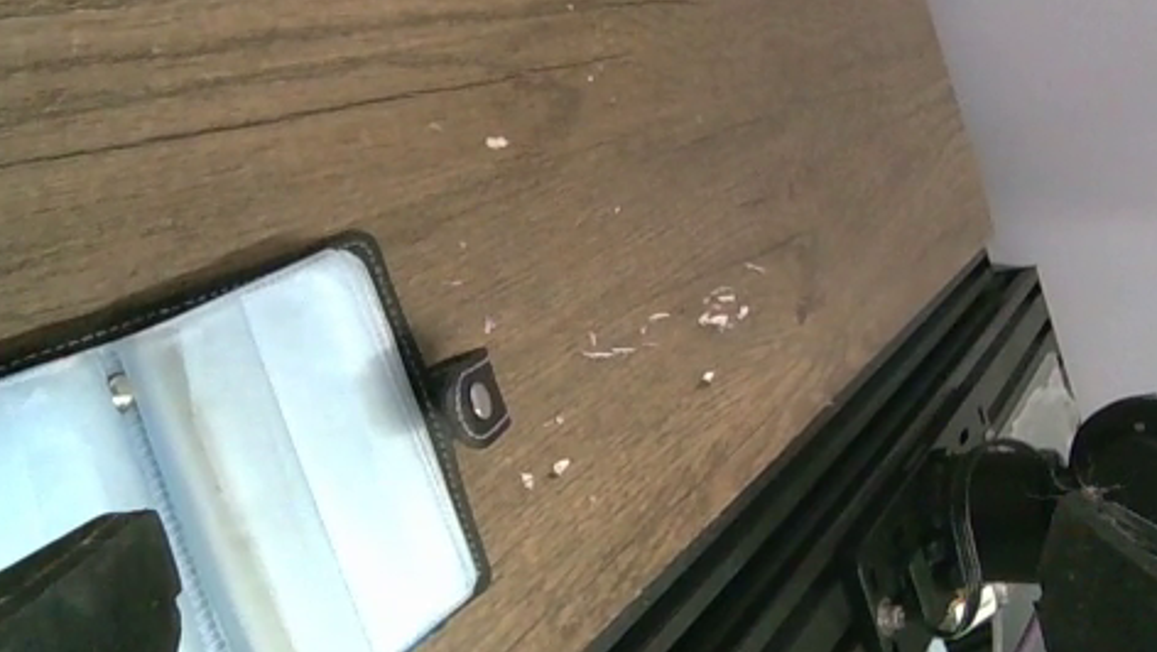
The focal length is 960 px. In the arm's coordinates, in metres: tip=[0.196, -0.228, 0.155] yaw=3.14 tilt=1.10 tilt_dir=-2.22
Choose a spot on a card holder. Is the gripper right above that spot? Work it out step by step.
Card holder: at (268, 408)
Going straight down, the gripper lands at: (32, 570)
Offset right in the picture ≈ 0.039 m
Offset up in the picture ≈ 0.034 m
Picture right, in the arm's axes = (cos(yaw), sin(yaw)) = (cos(3.14), sin(3.14)) = (-1.000, 0.002)
Picture up, in the arm's axes = (-sin(yaw), cos(yaw)) = (-0.002, -1.000)
Move = offset right × picture right + offset up × picture up = 0.039 × (-1.000, 0.002) + 0.034 × (-0.002, -1.000) = (-0.039, -0.034) m
Goal = tip + move = (0.196, -0.228) + (-0.039, -0.034) = (0.157, -0.262) m
Length of the move = √((-0.039)² + (-0.034)²) = 0.052 m
Lined up (within 0.02 m)? 0.052 ≥ 0.02, so no
